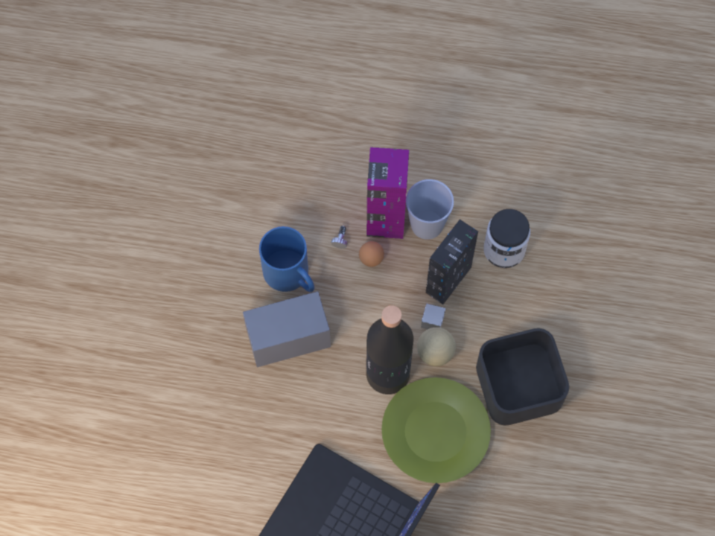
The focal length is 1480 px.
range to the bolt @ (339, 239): 2.62 m.
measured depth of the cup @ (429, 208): 2.66 m.
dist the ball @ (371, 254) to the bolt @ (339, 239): 0.07 m.
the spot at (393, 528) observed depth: 2.44 m.
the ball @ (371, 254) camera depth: 2.59 m.
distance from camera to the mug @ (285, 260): 2.63 m.
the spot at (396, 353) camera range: 2.36 m.
